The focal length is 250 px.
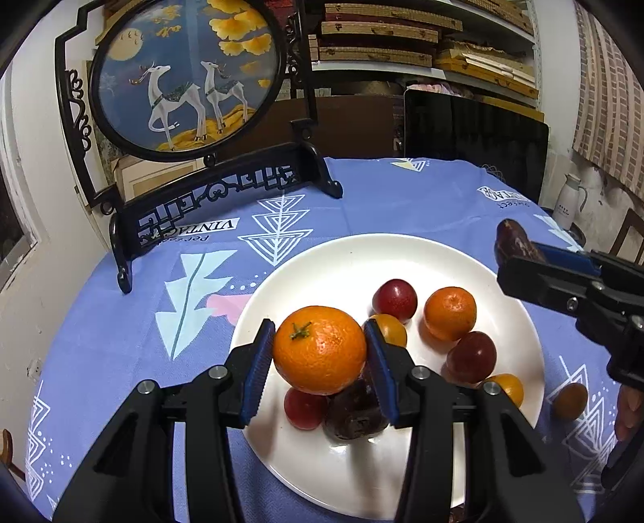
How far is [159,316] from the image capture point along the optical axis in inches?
9.30

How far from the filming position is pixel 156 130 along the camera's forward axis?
25.6 cm

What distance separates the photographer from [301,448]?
0.13 metres

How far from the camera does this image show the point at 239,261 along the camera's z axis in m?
0.30

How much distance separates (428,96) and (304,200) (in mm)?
876

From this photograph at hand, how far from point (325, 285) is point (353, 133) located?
3.233ft

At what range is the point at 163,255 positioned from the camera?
1.050 feet

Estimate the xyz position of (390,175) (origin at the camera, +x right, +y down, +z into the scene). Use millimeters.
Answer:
(150, -188, 481)

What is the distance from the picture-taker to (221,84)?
0.27 m

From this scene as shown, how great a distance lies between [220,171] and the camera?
0.35 meters

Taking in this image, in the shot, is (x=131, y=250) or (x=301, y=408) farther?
(x=131, y=250)

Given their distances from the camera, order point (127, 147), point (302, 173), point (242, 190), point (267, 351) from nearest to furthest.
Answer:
1. point (267, 351)
2. point (127, 147)
3. point (242, 190)
4. point (302, 173)

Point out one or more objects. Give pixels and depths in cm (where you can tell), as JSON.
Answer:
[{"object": "red tomato", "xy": [304, 406], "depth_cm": 13.5}, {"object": "round deer screen", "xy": [186, 74], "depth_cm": 23.4}, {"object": "small orange-brown fruit", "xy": [569, 400]}, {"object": "white plate", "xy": [345, 262], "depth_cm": 25.3}]

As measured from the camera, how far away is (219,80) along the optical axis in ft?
0.87

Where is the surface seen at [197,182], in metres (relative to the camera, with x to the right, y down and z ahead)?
(-0.188, -0.128, 0.335)

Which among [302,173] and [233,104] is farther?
[302,173]

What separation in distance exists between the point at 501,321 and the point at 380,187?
12.93 inches

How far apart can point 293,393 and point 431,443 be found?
0.362ft
